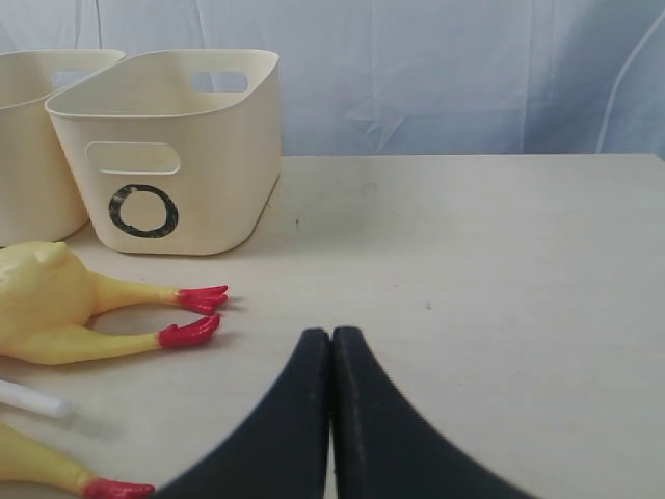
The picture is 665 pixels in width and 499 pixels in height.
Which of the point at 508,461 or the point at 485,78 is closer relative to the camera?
the point at 508,461

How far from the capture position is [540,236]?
506mm

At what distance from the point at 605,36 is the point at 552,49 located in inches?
2.59

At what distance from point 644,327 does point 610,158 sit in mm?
334

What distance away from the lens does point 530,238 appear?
0.50 metres

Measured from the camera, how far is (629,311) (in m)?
0.41

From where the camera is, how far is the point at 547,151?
77.5 cm

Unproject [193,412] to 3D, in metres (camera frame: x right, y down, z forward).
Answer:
(-0.089, 0.121, 0.337)

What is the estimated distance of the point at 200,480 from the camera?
0.06 meters

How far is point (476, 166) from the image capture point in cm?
65.0

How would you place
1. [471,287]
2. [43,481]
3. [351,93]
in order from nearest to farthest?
1. [43,481]
2. [471,287]
3. [351,93]

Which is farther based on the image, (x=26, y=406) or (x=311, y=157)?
(x=311, y=157)

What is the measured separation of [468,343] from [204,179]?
10.01 inches

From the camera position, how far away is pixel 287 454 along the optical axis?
2.70 inches

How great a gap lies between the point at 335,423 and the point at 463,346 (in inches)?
11.91

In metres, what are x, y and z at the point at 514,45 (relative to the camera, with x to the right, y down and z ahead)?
(0.250, -0.247, 0.699)

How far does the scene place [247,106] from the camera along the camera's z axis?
453 millimetres

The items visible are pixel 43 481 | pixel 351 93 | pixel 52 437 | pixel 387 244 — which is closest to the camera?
pixel 43 481

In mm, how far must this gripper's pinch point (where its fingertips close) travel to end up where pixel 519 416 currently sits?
255

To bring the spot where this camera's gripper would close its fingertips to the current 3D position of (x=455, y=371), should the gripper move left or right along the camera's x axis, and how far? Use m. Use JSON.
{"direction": "right", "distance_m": 0.088}

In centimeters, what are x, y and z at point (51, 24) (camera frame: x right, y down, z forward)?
(-41.3, -30.1, 76.5)

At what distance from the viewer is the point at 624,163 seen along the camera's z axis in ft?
2.10

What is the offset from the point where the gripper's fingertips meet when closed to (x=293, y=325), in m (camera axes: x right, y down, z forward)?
(-0.029, 0.046, 0.285)

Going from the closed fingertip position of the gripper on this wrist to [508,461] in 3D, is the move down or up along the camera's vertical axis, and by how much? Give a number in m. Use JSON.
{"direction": "down", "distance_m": 0.104}

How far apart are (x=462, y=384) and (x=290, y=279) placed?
0.18 metres

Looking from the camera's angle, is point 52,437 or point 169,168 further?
point 169,168

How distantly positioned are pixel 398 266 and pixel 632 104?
49.0cm
